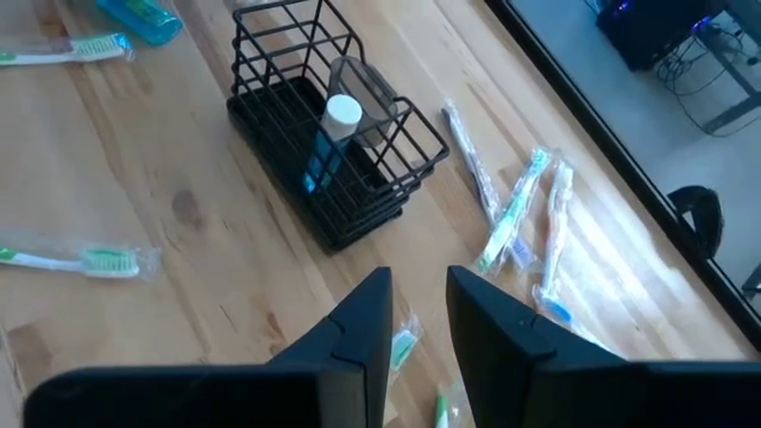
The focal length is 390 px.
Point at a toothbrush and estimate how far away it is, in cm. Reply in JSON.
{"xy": [101, 263], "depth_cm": 23.7}
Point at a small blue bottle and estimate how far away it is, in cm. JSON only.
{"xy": [341, 117], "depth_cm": 23.7}
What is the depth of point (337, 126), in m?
0.239
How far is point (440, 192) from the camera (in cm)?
37.1
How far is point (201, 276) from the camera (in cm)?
26.4
